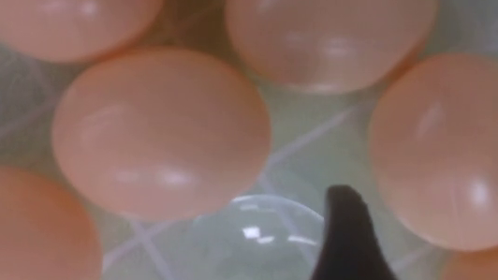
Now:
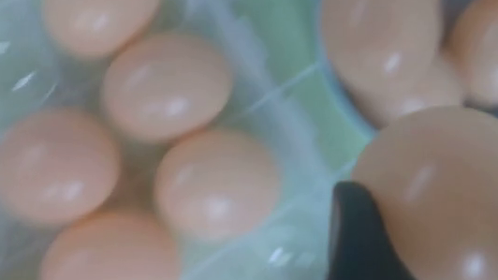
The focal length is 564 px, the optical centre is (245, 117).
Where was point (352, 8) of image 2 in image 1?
out of view
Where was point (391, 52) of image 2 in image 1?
out of view
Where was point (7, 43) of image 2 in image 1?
out of view
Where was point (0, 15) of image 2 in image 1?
out of view
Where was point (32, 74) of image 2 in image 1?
out of view
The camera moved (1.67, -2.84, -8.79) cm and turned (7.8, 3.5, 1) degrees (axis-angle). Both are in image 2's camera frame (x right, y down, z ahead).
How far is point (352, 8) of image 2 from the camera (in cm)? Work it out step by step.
In image 1: out of view, so can't triangulate
Depth by eye ≈ 21.1 cm
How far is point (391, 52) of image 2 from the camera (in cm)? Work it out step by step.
In image 1: out of view, so can't triangulate
Depth by eye ≈ 21.1 cm
